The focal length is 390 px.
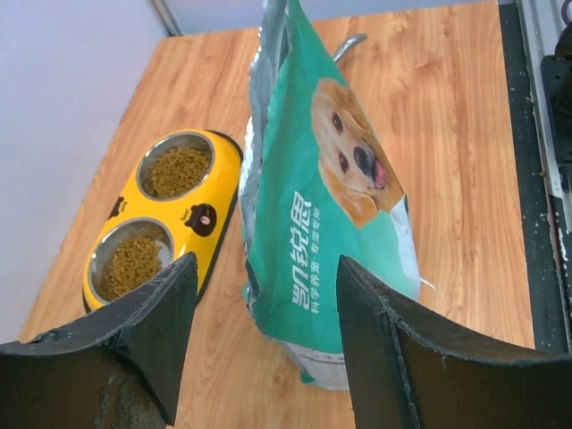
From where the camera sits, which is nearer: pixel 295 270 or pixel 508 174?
pixel 295 270

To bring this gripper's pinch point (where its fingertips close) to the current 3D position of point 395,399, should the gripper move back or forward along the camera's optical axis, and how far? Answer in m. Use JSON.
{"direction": "back", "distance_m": 0.067}

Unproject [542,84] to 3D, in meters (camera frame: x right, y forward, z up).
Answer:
(0.383, 0.592, 0.195)

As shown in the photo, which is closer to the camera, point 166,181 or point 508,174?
point 508,174

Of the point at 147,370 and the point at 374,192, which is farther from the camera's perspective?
the point at 374,192

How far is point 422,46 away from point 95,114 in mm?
613

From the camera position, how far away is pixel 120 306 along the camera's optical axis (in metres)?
0.09

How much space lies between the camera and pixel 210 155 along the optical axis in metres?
0.64

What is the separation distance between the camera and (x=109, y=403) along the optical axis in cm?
6.4

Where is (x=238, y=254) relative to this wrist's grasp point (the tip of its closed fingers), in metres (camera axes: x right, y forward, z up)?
(-0.063, 0.418, -0.040)

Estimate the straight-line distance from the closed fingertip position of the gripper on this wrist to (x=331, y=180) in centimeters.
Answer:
11.3

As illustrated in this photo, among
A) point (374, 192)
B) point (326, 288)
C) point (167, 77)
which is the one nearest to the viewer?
point (326, 288)

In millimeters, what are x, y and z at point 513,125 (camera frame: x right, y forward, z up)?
(332, 576, 130)

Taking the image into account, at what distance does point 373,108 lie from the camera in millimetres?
645

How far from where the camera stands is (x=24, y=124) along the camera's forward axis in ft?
1.90

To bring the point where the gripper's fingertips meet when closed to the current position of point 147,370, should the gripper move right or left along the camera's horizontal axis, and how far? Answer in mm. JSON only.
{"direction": "left", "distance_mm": 23}

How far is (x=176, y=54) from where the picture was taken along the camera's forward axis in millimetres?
853

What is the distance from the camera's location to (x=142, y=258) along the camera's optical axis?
1.903ft

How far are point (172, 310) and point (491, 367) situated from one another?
0.08 meters

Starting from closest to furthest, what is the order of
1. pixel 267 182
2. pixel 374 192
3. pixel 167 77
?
pixel 267 182, pixel 374 192, pixel 167 77

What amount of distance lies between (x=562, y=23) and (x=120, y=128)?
0.81 meters

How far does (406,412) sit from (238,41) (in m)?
0.86

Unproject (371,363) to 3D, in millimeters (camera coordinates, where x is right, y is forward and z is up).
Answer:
(22, 99, -38)

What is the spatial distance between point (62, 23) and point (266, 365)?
644mm

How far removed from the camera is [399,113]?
24.74 inches

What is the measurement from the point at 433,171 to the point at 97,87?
2.031 feet

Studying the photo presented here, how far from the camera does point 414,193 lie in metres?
0.55
